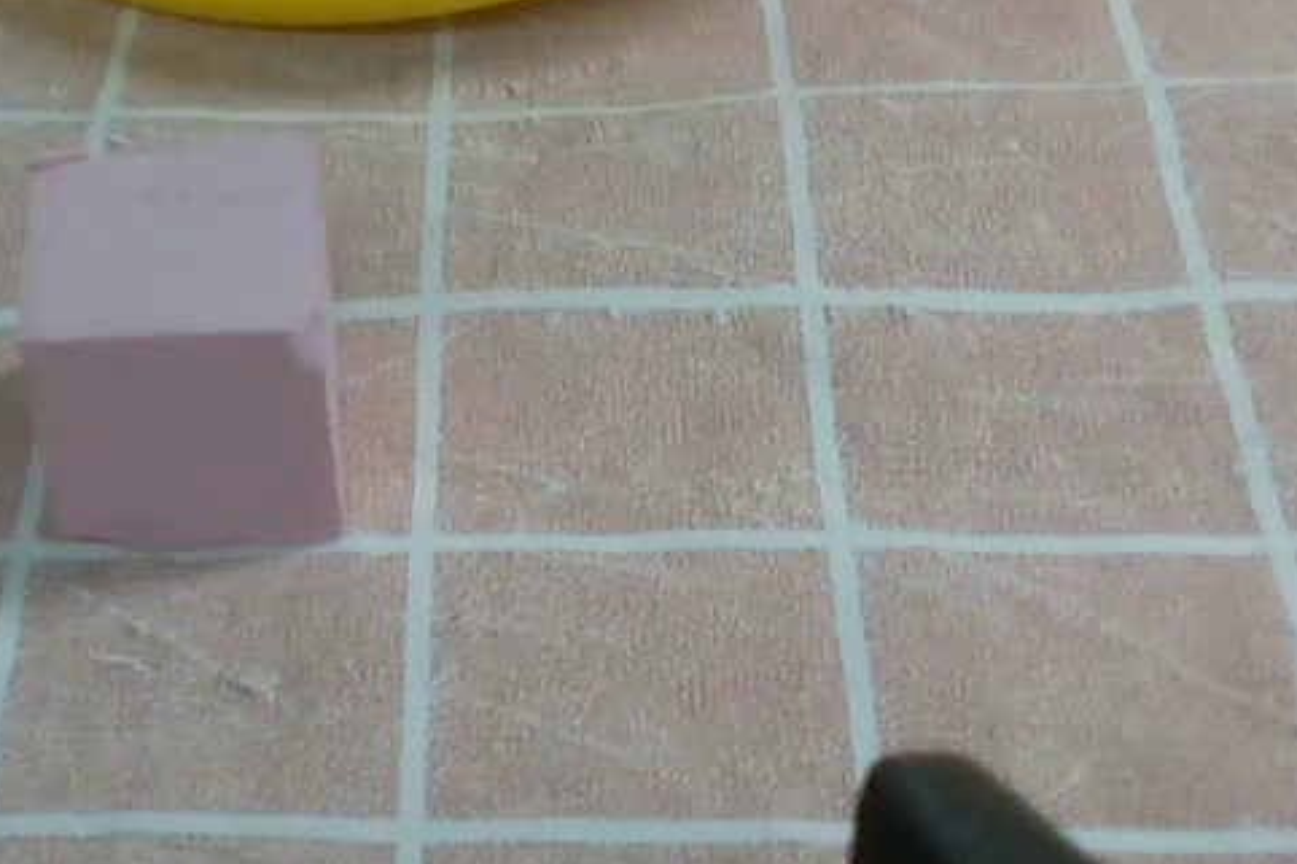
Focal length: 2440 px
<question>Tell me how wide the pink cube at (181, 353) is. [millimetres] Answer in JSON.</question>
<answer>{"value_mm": 35}</answer>
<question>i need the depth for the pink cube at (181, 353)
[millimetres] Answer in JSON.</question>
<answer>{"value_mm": 269}</answer>
